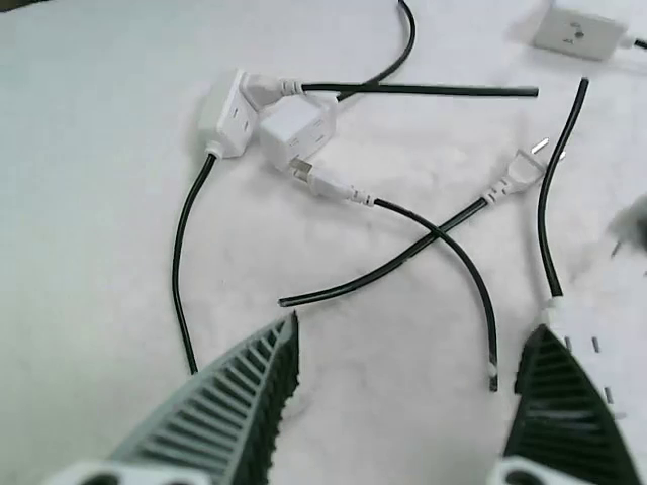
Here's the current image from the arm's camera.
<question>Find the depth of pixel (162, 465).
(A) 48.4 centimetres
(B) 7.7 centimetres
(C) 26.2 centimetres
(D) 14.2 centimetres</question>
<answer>B</answer>
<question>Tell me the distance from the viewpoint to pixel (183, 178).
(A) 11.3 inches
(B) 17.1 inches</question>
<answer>A</answer>
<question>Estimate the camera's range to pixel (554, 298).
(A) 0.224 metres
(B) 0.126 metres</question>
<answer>A</answer>
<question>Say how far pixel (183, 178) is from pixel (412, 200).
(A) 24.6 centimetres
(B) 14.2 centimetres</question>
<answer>B</answer>
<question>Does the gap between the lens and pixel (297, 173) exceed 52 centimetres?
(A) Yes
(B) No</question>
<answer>B</answer>
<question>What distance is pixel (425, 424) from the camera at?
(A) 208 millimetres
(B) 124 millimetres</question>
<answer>A</answer>
